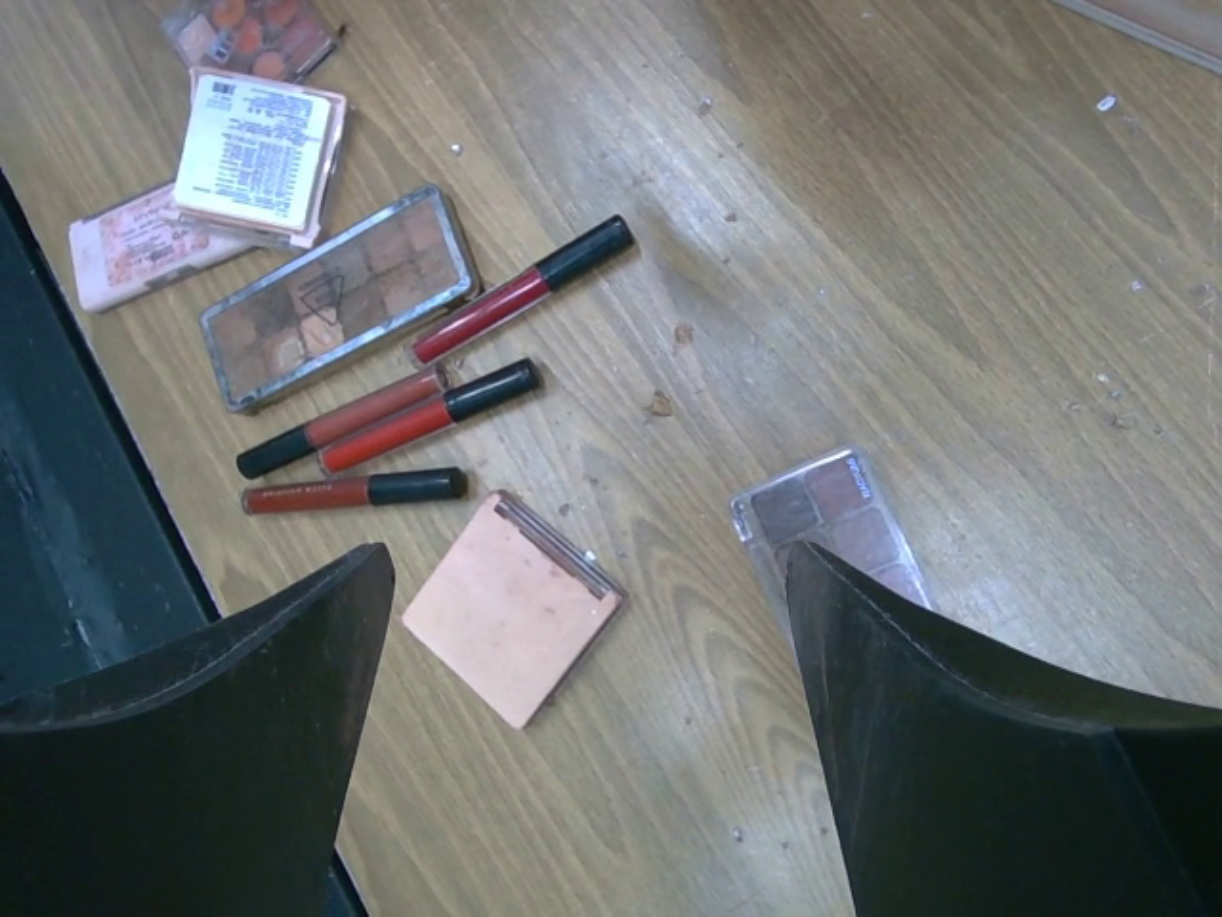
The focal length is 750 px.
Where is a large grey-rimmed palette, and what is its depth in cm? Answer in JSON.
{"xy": [340, 295], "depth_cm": 32.0}
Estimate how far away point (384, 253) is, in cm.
31.5
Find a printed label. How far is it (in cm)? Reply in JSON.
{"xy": [260, 155], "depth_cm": 32.3}
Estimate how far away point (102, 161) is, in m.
0.374
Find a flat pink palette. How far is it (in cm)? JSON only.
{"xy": [115, 251], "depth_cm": 35.3}
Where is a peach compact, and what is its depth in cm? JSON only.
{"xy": [512, 608], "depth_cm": 28.9}
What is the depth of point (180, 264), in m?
0.345
